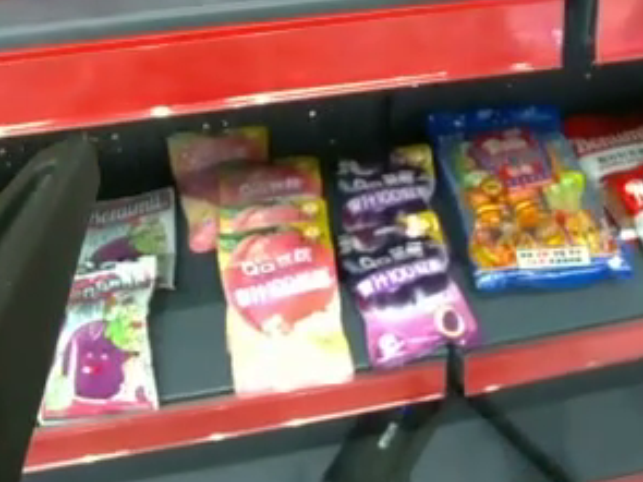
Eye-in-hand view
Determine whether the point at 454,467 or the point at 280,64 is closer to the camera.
the point at 280,64
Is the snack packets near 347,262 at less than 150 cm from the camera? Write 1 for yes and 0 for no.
1
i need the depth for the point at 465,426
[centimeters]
about 106.8 cm
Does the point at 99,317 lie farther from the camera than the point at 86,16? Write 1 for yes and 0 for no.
1
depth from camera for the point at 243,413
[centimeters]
about 67.7 cm
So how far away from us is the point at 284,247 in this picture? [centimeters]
about 71.2 cm
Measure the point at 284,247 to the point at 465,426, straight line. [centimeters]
about 50.9 cm
